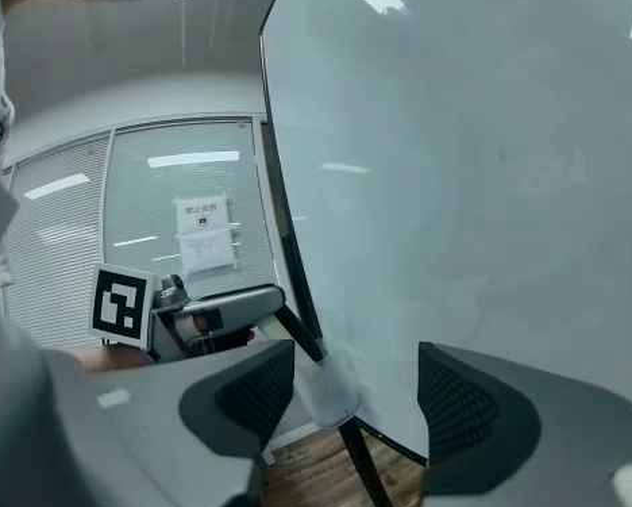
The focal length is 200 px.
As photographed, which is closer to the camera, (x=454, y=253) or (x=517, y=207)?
(x=517, y=207)

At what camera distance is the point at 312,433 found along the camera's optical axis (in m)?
1.216

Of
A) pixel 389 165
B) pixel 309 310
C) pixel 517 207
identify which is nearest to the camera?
pixel 517 207

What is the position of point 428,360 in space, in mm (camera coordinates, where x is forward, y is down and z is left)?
(71, 46, -46)

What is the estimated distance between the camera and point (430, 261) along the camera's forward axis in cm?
12.3

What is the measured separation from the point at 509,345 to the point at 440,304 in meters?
0.052

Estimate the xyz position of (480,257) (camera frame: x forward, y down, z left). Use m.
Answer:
(0.092, 0.003, -0.092)

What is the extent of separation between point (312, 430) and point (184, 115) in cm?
246.4

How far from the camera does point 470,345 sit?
10.3 centimetres

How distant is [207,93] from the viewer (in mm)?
1352

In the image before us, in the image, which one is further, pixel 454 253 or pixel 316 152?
pixel 316 152

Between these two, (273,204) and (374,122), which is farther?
(273,204)

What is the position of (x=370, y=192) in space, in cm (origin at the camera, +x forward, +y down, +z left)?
(16.3, -5.2, -4.5)

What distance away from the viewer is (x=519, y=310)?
7.4cm

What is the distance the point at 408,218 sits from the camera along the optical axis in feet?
0.438

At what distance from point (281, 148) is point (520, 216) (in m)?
0.334

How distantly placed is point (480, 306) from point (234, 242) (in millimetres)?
1346

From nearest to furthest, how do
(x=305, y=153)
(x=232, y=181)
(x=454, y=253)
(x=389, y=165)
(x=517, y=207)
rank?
(x=517, y=207) → (x=454, y=253) → (x=389, y=165) → (x=305, y=153) → (x=232, y=181)

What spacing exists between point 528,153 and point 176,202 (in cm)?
152.8

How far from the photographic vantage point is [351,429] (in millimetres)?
296

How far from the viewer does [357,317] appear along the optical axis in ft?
0.701

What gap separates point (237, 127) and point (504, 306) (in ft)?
5.896

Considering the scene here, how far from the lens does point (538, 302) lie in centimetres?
6.5
